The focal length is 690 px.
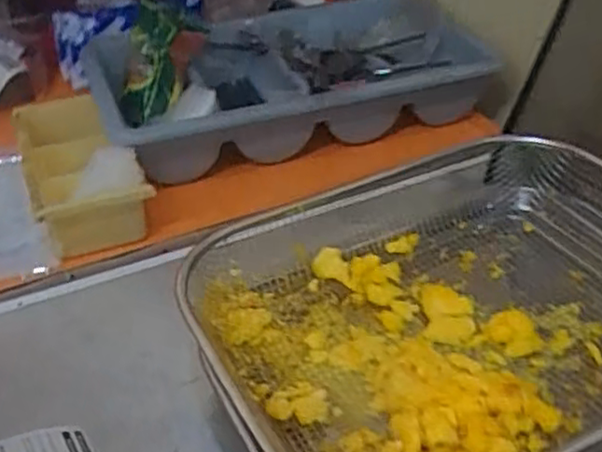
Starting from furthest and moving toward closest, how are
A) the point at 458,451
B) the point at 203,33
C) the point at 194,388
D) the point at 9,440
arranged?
1. the point at 203,33
2. the point at 194,388
3. the point at 9,440
4. the point at 458,451

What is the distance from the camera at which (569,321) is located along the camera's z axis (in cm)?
53.5

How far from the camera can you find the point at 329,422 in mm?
463

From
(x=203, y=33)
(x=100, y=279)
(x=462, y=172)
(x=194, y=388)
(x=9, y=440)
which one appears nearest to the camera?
(x=9, y=440)

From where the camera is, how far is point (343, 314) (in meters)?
0.543

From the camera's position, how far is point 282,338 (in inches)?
20.46

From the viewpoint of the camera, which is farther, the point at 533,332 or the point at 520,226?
the point at 520,226

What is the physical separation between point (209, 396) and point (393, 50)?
0.606 m

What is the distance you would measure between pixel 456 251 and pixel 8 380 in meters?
0.384

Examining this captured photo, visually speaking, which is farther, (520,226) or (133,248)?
(133,248)

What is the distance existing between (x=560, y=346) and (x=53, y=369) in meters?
0.398

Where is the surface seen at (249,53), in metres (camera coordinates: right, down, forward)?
(-0.074, -0.249, 0.997)

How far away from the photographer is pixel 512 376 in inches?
18.73

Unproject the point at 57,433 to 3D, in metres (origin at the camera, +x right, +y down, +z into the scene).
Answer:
(-0.180, 0.154, 0.506)

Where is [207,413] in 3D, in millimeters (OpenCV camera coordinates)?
(-74, 148, 544)

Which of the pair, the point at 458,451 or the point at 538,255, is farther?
the point at 538,255

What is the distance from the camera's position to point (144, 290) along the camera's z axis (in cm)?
66.4

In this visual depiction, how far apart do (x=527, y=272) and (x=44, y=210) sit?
0.466 meters

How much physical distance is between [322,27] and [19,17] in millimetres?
510

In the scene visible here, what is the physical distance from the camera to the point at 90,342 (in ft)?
1.905

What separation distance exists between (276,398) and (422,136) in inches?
21.68

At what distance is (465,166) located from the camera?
0.830 m

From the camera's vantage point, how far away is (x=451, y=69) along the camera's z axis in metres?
0.880
